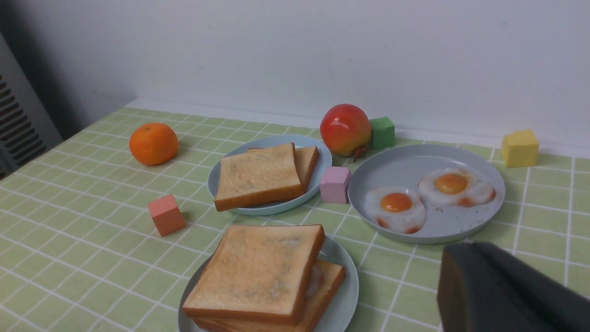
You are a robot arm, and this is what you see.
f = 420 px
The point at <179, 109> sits 89.1 cm from the camera.
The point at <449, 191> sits 52.1 cm from the camera.
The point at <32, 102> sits 99.9 cm from the camera.
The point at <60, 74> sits 109.0 cm from the camera.
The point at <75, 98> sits 112.1 cm from the camera.
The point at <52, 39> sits 101.1 cm from the camera.
